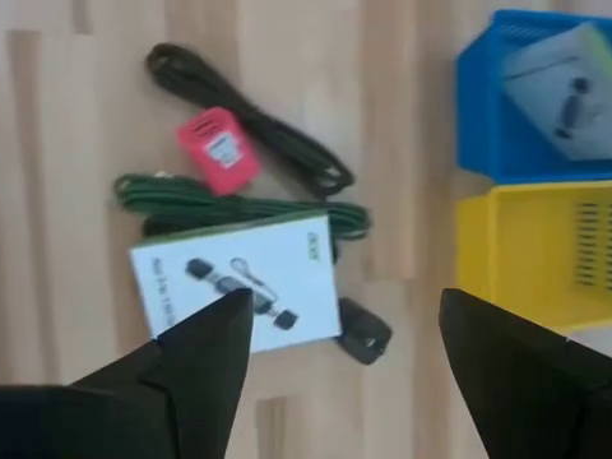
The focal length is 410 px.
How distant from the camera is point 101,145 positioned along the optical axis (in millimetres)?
261

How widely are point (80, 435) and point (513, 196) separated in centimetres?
37.5

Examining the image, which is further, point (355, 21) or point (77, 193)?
point (355, 21)

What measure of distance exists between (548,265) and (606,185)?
0.302 ft

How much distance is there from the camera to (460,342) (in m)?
0.094

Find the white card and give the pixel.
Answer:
(241, 283)

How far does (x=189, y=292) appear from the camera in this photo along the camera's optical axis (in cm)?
24.9

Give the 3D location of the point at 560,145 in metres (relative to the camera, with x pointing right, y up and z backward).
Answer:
(0.217, 0.071, -0.350)

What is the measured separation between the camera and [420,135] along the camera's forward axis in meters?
0.326

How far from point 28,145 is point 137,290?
0.109 meters

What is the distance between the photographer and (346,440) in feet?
1.093

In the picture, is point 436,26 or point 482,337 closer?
point 482,337

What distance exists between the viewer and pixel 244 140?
249 millimetres

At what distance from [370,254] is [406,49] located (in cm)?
15.9

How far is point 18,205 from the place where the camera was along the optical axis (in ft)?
0.823

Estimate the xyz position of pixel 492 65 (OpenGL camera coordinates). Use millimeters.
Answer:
(124, 109, -274)

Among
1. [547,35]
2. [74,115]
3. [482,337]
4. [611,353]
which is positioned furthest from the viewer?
[611,353]

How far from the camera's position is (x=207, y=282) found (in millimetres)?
249
